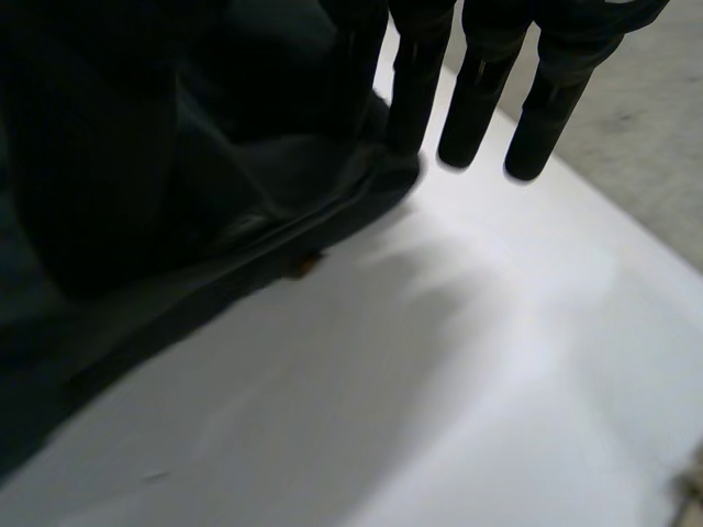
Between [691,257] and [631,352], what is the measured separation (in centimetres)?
31.1

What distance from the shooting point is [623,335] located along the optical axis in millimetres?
261

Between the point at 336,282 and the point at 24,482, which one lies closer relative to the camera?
the point at 24,482

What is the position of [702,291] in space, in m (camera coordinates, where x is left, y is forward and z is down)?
(-0.347, 0.419, 0.031)

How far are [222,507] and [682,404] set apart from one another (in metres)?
0.250

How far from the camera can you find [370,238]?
0.209m

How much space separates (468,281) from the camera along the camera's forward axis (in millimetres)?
223

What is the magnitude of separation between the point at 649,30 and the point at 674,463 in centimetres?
46.3

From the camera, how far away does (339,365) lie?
148 millimetres

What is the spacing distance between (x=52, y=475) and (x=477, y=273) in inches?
7.78

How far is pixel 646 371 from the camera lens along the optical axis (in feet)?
0.791

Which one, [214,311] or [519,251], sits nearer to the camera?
[214,311]

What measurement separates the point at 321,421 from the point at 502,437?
2.85 inches

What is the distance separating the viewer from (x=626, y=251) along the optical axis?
1.276 ft

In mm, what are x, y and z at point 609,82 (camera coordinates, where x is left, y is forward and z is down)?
(-299, 490, -203)

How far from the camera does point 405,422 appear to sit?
0.470 ft

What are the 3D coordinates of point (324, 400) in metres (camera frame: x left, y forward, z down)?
(0.007, 0.136, 0.044)

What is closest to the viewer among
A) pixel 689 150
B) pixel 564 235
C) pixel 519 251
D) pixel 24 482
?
pixel 24 482

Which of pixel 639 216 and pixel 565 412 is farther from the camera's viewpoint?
pixel 639 216

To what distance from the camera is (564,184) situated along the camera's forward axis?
0.450 m

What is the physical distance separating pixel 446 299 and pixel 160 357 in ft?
0.422

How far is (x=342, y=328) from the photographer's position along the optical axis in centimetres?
16.0

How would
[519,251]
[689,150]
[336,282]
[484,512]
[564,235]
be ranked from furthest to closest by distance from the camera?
[689,150] > [564,235] > [519,251] > [336,282] > [484,512]
